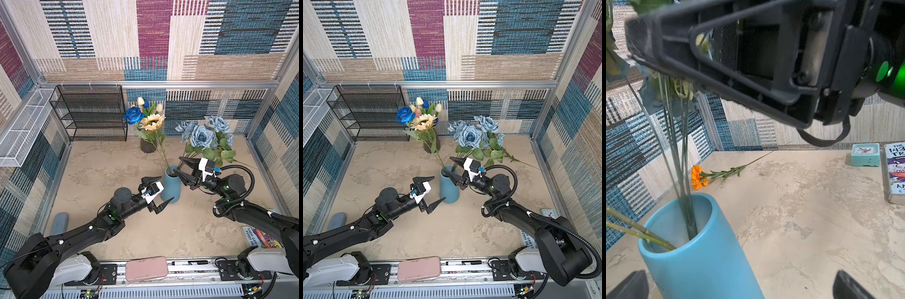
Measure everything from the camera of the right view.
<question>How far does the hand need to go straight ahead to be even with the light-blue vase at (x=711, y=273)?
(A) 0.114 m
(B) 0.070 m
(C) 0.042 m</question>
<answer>(C) 0.042 m</answer>
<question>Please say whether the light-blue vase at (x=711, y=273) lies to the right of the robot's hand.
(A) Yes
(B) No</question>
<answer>(B) No</answer>
